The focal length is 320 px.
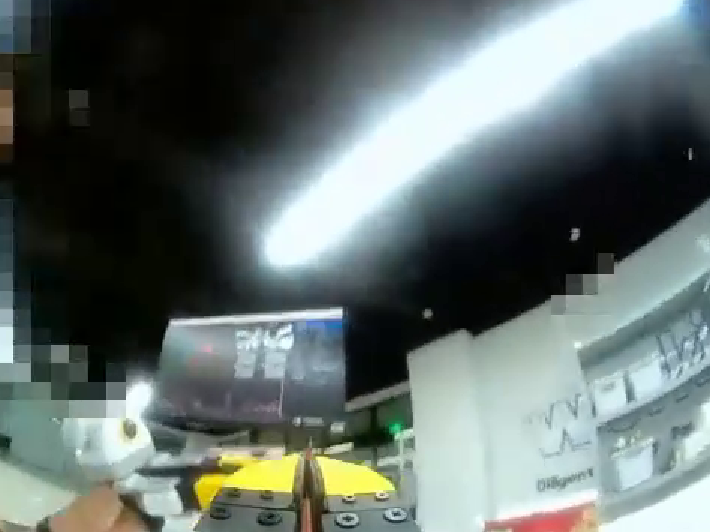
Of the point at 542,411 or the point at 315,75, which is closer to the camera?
the point at 315,75

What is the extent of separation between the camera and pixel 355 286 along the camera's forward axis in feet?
8.817

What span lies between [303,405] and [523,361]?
8.412 ft

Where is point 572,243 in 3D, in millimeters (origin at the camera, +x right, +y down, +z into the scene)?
(1864, -252, 2229)

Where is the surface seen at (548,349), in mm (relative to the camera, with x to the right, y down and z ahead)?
(1812, 689, 2445)

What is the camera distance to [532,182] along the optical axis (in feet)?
6.365

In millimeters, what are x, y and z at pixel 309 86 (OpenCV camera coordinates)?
(-213, -1006, 1543)

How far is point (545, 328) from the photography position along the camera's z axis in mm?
2569

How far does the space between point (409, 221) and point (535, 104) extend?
124.8cm

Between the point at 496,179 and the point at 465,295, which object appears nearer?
the point at 496,179

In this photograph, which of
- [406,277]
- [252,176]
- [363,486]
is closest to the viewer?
[363,486]

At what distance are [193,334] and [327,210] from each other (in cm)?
117.6

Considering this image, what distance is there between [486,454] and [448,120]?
2514mm

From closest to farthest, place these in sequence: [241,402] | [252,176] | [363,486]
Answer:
[363,486]
[241,402]
[252,176]

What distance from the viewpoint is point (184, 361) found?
0.836 metres

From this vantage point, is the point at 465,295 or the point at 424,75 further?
the point at 465,295

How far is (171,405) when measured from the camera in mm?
744

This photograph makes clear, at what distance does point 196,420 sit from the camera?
0.716 metres

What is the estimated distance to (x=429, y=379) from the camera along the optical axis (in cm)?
295.8

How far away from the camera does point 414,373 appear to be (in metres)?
3.113

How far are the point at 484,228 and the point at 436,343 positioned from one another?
1.410m

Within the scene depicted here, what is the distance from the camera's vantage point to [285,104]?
5.281ft

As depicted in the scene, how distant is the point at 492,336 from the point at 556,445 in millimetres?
1294
